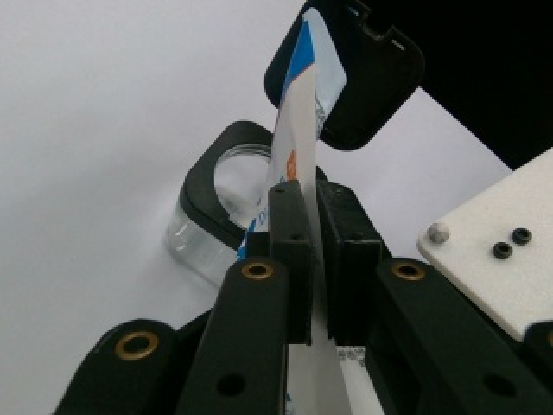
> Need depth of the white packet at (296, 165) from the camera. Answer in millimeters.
I'd estimate 117 millimeters.
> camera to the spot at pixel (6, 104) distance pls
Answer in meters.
Approximately 0.259 meters.
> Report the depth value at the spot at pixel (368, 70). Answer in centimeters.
About 20.0 centimeters from the camera.
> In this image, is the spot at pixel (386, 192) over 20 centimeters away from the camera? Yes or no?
yes
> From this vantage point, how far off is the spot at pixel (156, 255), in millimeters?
It's 253 millimeters away.
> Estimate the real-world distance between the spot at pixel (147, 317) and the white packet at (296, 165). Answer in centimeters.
I'd say 16.6 centimeters.
